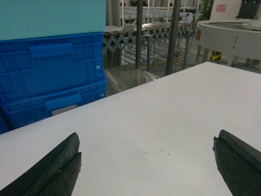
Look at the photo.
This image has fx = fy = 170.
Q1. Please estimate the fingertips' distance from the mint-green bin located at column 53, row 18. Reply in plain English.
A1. That's about 17.2 inches.

